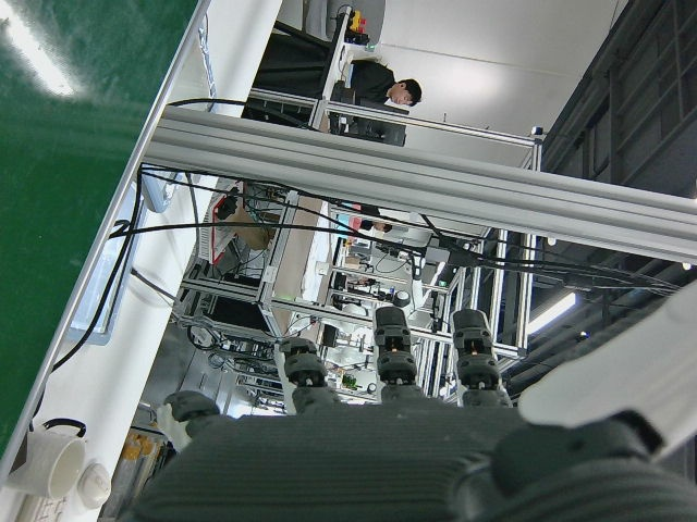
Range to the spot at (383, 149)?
21.0 in
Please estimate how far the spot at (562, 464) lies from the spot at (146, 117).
14.5 in
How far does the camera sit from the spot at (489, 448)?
3.5 in
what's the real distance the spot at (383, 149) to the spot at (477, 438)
18.4 in
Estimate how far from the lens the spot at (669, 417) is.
3.0 in
